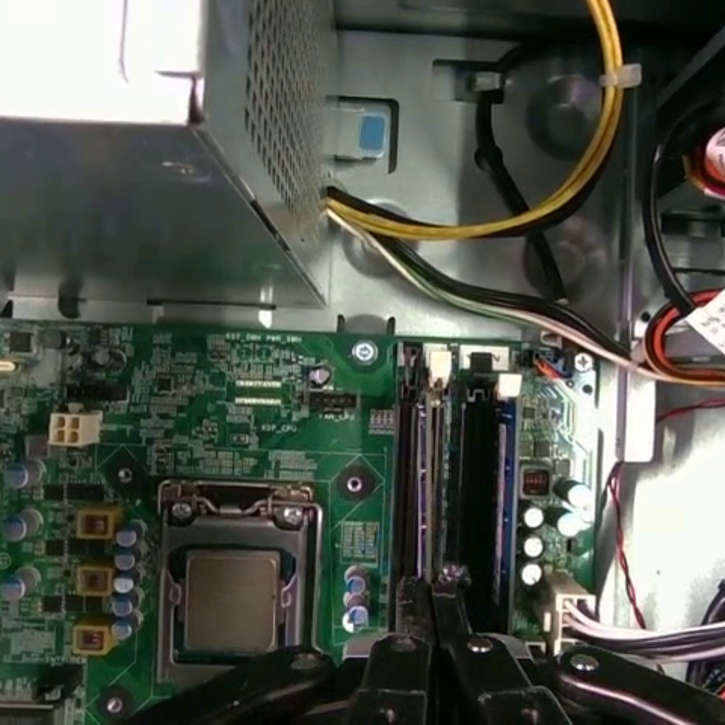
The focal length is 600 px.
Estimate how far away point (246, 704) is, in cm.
7.9
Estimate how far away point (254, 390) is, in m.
0.20
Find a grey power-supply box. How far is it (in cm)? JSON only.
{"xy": [94, 198], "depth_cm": 8.3}
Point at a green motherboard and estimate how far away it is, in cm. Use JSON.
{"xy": [259, 407], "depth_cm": 19.7}
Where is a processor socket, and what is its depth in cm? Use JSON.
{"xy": [233, 597], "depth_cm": 19.0}
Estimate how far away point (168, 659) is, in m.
0.19
